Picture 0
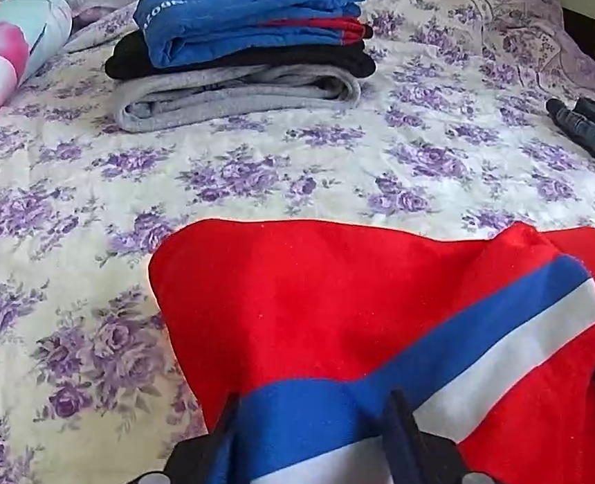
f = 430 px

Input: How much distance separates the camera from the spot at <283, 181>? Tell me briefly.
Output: Its depth is about 29.1 cm.
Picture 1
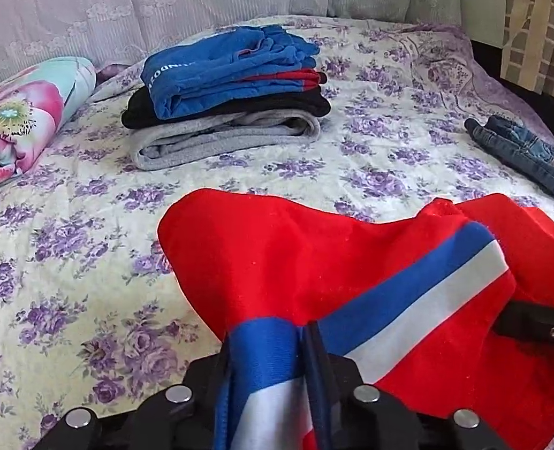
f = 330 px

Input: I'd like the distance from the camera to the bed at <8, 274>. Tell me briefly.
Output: That's 22.1 cm.
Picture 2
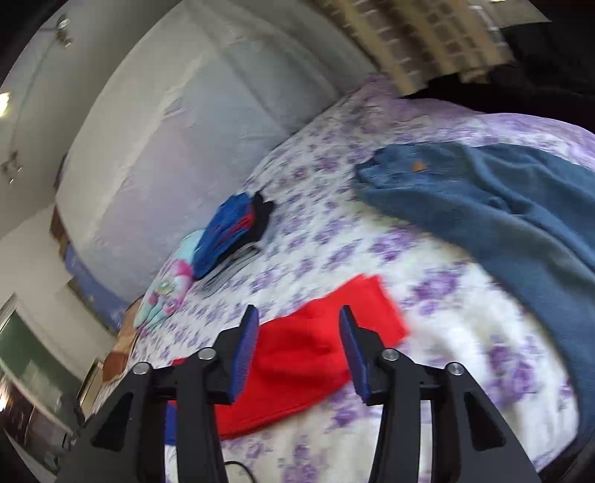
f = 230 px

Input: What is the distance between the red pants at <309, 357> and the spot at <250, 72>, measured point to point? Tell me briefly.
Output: Straight line: 91.0 cm.
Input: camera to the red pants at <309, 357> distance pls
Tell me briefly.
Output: Estimated at 17.6 cm.
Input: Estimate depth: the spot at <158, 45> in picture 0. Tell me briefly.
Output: 33.3 cm, roughly.
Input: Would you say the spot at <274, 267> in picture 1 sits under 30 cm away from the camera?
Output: yes
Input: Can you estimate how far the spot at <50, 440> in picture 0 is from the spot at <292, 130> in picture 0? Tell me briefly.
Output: It's about 29.5 cm.
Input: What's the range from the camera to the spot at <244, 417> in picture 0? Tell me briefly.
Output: Depth: 10.7 cm.
